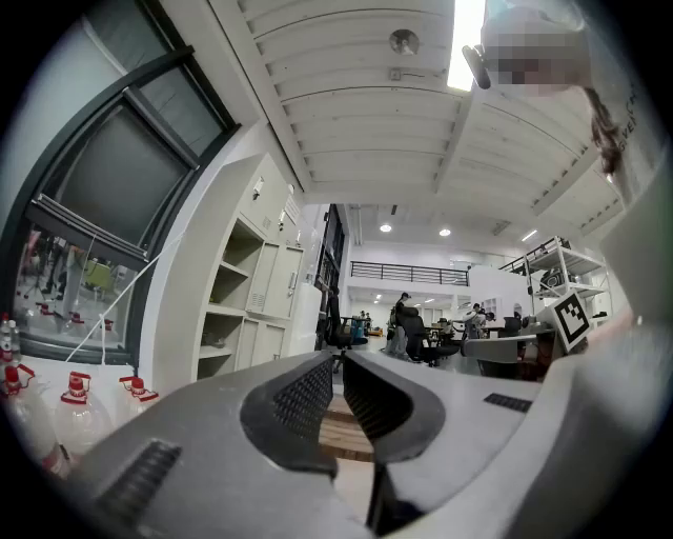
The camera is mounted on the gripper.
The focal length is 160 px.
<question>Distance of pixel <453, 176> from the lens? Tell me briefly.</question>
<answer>Estimated at 5.4 feet.</answer>
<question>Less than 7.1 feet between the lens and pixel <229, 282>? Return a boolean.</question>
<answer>true</answer>
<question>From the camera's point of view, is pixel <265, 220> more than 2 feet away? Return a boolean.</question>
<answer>true</answer>
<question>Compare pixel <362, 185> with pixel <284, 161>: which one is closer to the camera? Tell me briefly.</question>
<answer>Pixel <284, 161>, I think.</answer>
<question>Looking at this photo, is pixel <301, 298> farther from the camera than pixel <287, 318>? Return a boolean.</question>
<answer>true</answer>
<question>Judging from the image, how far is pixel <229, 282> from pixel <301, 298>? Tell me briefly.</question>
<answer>About 2.3 feet.</answer>
